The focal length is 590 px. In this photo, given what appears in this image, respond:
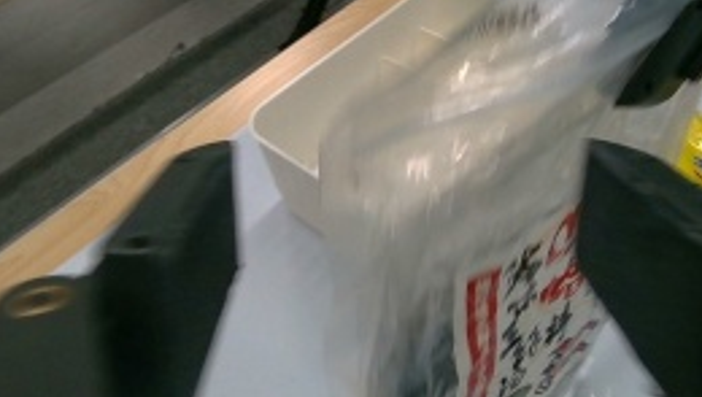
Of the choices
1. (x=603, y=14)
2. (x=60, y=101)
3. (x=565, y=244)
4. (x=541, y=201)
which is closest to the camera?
(x=603, y=14)

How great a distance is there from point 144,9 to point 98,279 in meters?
1.859

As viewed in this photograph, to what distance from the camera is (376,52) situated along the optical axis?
1.541 ft

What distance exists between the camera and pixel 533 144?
170mm

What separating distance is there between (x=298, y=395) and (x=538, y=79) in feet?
0.894

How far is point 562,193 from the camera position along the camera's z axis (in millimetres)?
195

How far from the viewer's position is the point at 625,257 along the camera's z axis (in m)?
0.088

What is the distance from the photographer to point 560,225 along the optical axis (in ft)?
0.669

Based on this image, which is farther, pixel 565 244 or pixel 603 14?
pixel 565 244

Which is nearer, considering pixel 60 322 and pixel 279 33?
pixel 60 322

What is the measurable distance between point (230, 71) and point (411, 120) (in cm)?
143.0

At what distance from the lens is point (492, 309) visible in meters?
0.197

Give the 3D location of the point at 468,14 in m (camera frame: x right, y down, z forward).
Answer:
(0.100, -0.156, 0.488)

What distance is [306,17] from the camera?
4.993ft

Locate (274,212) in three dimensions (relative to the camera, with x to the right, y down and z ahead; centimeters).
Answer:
(-6.0, 1.0, 46.2)

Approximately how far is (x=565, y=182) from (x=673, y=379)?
123 millimetres

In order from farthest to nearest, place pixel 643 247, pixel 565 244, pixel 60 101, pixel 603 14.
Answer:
pixel 60 101
pixel 565 244
pixel 603 14
pixel 643 247

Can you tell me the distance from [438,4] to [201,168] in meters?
0.446

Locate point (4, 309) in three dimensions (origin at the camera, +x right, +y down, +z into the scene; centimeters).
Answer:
(-3.8, 1.2, 6.5)

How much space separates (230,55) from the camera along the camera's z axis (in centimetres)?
155.8

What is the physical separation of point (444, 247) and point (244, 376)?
256mm

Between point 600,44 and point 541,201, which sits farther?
point 541,201

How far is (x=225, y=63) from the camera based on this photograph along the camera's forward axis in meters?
1.539
